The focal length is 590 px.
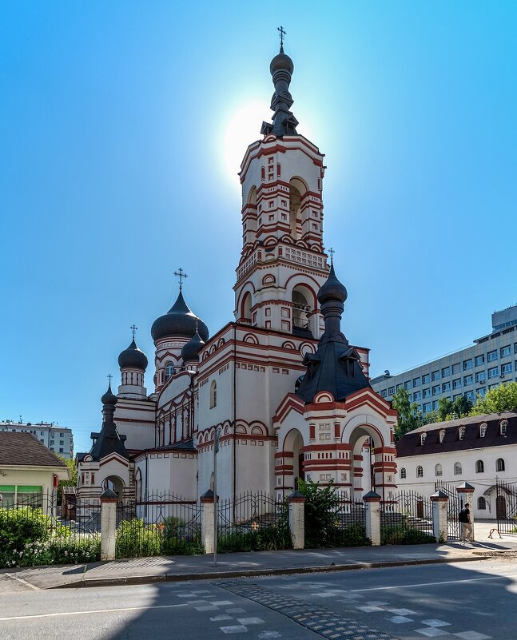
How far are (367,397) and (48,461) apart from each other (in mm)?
13647

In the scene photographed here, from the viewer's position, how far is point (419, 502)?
140ft

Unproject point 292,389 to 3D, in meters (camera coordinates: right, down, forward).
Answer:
(1.71, 3.46, 29.45)

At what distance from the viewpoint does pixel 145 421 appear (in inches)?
1965

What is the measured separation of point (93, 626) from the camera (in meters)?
8.13

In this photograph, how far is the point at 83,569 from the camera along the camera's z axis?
13898mm

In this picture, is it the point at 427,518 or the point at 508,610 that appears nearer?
the point at 508,610

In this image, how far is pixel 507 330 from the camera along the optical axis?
75.7m

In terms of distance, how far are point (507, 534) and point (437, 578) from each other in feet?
44.7

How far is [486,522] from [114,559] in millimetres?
27921

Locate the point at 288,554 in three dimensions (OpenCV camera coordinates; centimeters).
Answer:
(84, 664, 1672)

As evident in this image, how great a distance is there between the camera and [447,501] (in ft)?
70.0

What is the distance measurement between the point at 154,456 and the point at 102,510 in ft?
63.2

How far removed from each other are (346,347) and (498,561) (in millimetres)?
13252

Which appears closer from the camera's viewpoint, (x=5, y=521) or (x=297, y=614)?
(x=297, y=614)

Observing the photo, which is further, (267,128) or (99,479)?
(99,479)

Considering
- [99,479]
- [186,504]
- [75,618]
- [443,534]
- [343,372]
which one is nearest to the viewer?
[75,618]

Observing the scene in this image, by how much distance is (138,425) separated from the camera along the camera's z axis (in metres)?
49.6

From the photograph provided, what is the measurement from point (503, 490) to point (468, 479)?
358cm

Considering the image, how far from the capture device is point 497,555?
56.6ft

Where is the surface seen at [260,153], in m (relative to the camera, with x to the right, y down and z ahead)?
(0.14, -9.45, 33.66)

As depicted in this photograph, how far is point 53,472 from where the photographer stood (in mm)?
24859

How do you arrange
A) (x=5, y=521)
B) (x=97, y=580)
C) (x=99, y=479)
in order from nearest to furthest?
1. (x=97, y=580)
2. (x=5, y=521)
3. (x=99, y=479)
